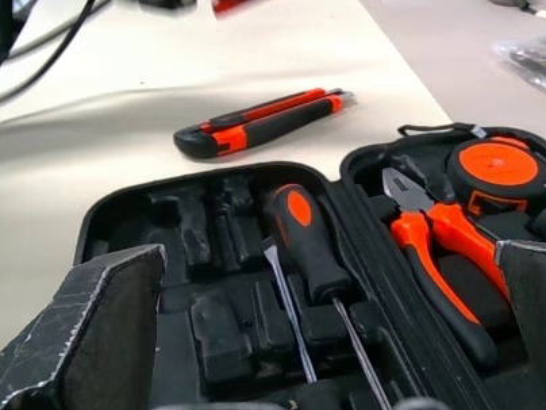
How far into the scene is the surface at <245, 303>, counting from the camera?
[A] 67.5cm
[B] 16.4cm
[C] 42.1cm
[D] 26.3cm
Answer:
[D] 26.3cm
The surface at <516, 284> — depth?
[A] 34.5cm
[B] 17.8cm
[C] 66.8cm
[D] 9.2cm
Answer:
[D] 9.2cm
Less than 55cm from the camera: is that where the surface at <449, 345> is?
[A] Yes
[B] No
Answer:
[A] Yes
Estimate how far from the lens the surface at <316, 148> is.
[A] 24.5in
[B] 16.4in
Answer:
[B] 16.4in
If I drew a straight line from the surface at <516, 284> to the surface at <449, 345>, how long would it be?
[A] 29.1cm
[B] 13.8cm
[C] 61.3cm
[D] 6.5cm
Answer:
[B] 13.8cm
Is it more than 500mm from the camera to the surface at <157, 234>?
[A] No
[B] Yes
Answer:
[A] No
